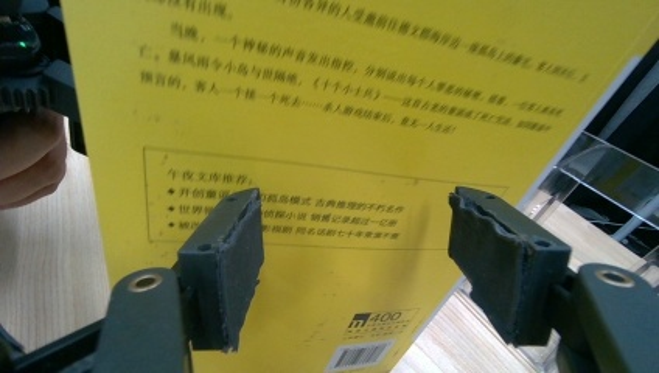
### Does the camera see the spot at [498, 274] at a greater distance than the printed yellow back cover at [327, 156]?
no

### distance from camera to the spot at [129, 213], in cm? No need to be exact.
11cm, roughly.

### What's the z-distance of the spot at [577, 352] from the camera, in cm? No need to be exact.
Somewhere near 6cm.

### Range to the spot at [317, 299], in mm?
The camera is 146mm from the spot at [317, 299].

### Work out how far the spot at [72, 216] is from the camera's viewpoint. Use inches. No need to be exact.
Maybe 9in.

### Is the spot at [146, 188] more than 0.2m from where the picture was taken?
no

